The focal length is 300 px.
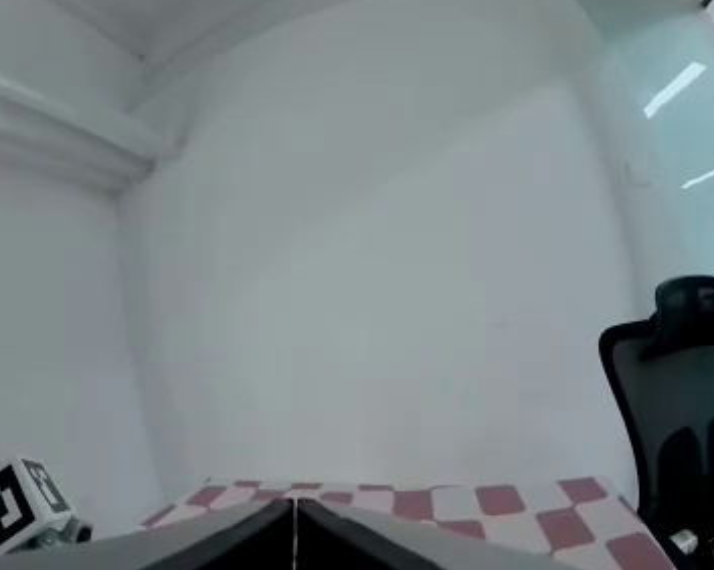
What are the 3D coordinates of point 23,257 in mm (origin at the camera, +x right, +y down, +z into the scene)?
(-1410, -198, 869)

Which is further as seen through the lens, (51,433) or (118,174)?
(118,174)

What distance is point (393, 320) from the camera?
1.02m

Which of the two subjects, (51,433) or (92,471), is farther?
(92,471)

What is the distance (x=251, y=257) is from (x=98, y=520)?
4.696 feet

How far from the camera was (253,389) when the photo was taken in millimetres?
1120

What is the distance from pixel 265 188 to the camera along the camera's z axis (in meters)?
1.18

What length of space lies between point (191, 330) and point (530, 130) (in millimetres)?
1518

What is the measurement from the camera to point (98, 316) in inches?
46.29

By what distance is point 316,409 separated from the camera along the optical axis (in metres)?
1.05

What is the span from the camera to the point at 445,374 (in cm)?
97.0

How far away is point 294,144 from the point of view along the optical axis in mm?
1160

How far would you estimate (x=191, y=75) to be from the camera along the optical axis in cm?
134.4

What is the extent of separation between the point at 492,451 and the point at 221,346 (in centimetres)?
110.0

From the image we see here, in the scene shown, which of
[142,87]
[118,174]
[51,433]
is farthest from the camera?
[142,87]

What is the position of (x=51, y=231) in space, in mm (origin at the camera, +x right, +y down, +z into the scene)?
(-1394, -327, 1022)

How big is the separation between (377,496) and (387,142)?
1.07 metres

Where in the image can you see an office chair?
(706, 417)
